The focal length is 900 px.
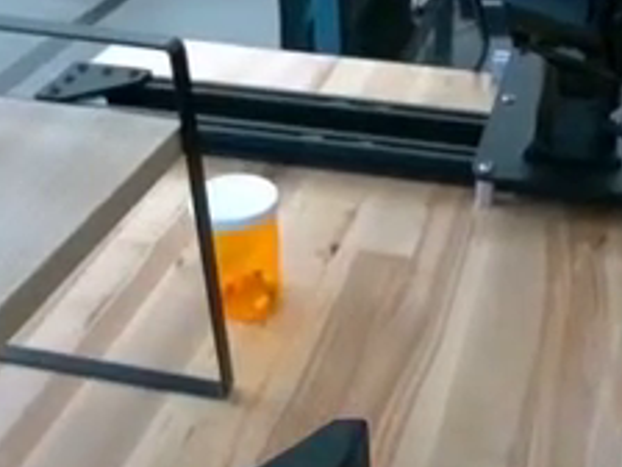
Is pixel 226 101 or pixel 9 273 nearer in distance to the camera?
pixel 9 273

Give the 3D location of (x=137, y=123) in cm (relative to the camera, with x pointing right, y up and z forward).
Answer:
(-6.5, 4.2, 37.4)

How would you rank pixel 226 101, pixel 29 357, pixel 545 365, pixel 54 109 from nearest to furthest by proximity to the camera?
pixel 54 109
pixel 545 365
pixel 29 357
pixel 226 101

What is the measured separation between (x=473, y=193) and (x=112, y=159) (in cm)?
30.0

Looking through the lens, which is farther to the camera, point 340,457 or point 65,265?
point 65,265

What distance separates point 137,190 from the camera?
1.138ft

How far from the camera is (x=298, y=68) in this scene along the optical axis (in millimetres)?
757

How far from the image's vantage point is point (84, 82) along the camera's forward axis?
70.7cm

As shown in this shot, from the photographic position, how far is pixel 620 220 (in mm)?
553

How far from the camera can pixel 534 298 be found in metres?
0.493

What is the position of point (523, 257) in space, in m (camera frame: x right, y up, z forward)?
(0.127, -0.014, 0.528)

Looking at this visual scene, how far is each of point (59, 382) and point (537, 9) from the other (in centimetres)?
32.6

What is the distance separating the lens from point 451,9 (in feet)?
9.013

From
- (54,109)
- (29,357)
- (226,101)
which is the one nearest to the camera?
(54,109)

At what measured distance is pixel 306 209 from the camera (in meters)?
0.588

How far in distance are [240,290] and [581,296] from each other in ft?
0.617

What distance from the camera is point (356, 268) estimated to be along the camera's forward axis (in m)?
0.529

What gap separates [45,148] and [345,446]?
288mm

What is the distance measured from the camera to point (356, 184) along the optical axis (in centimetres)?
60.9

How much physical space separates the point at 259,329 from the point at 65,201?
182 millimetres

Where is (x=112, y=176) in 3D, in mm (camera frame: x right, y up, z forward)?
(-68, 19, 342)

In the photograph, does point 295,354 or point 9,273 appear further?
point 295,354

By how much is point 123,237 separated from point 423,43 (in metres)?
2.178
